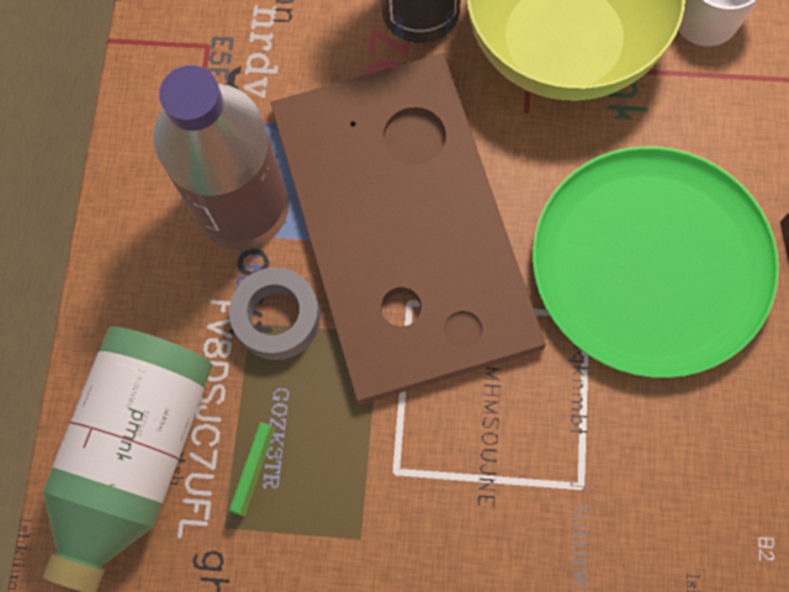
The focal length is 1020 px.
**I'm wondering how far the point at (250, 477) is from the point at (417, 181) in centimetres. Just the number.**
20.8

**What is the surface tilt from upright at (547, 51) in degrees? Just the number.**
90

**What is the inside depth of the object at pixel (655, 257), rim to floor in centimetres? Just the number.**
1.2

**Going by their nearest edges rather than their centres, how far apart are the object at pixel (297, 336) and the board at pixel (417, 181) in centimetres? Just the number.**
0.6

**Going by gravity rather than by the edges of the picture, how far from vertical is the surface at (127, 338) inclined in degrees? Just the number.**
71

